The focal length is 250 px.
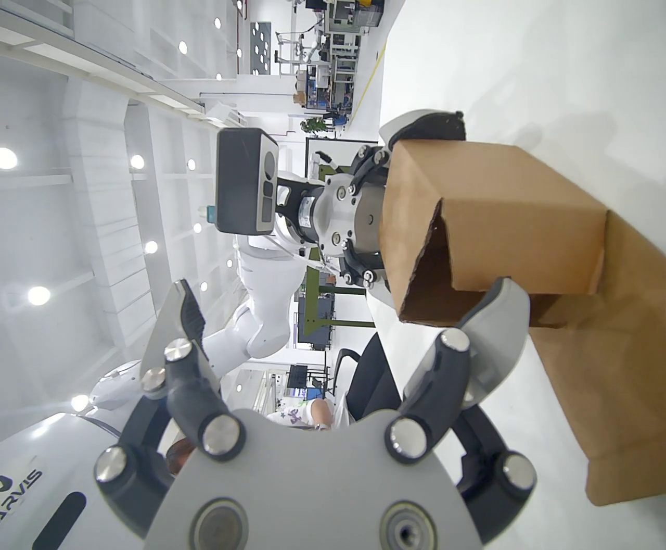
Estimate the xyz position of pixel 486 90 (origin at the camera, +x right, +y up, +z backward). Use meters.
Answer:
(0.122, 0.130, -0.181)

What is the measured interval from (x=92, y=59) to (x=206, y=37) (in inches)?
128.60

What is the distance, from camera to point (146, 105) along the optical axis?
4143mm

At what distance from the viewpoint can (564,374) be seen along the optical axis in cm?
11.4

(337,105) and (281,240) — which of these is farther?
(337,105)

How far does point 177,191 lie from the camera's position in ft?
16.293

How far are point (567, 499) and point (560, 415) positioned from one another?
42 mm

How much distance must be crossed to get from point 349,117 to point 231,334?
539.2 centimetres

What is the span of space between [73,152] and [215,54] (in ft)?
12.957

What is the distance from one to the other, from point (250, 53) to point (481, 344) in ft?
25.568

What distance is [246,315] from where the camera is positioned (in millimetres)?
509

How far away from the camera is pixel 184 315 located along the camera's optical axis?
94 millimetres

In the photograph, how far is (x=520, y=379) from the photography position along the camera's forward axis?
0.475 feet

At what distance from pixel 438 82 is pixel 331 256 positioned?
0.229m

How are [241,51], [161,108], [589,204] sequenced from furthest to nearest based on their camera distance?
1. [241,51]
2. [161,108]
3. [589,204]

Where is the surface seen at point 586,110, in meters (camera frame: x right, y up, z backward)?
(0.122, 0.070, -0.104)

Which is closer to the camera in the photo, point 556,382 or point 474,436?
point 474,436

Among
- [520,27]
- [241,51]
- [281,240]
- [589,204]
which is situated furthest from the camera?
[241,51]

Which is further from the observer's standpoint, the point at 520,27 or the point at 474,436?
the point at 520,27

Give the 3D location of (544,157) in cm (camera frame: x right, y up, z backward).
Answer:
(12.1, 5.7, -13.0)

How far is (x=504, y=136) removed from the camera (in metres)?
0.162

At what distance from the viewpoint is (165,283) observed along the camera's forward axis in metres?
4.792

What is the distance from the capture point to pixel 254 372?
541.0 centimetres
